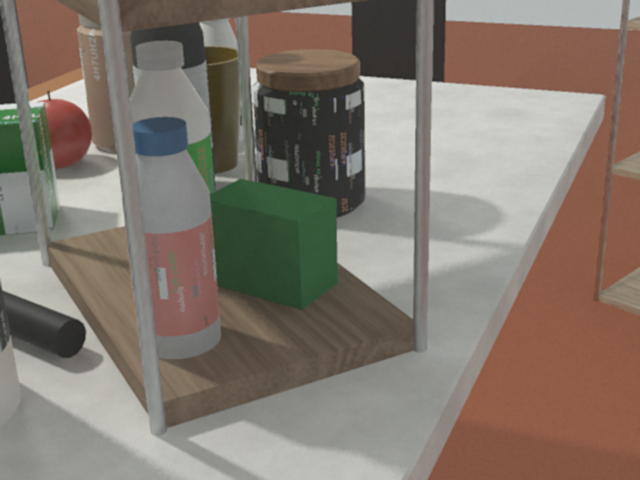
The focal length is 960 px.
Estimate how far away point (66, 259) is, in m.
0.683
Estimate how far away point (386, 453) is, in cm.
49.5
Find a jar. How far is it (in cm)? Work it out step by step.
Position in the image: (312, 124)
Edge pixels: (255, 134), (364, 133)
Span in the image = √((364 - 255)² + (134 - 133)²) = 109 px
Actual span ≈ 8.7 cm
Distance from the camera = focal length · actual span / span in the image = 960 · 8.7 / 109 = 76.6 cm
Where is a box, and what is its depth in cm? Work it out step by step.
Position in the image: (274, 242)
Edge pixels: (274, 186), (274, 302)
Span in the image = 302 - 186 = 116 px
Actual span ≈ 7.6 cm
Distance from the camera = focal length · actual span / span in the image = 960 · 7.6 / 116 = 62.9 cm
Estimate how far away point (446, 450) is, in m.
1.731
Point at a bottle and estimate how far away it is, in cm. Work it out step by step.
Position in the image: (177, 240)
Edge pixels: (166, 117), (193, 355)
Span in the image = √((193 - 166)² + (355 - 117)²) = 240 px
Actual span ≈ 13.7 cm
Distance from the camera = focal length · actual span / span in the image = 960 · 13.7 / 240 = 54.8 cm
